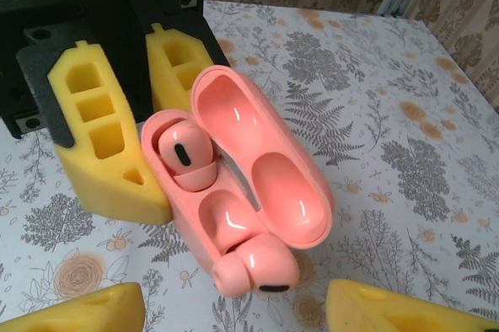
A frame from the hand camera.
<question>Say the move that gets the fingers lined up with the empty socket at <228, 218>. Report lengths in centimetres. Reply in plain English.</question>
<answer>0.2 cm to the left and 1.6 cm up should do it.</answer>
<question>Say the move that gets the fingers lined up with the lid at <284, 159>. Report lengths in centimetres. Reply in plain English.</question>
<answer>1.4 cm to the right and 3.6 cm up should do it.</answer>
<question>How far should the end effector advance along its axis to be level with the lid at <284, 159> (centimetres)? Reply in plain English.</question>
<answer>Approximately 1.5 cm.</answer>
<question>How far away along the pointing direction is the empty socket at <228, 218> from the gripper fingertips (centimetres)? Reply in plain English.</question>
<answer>1.7 cm in the pointing direction.</answer>
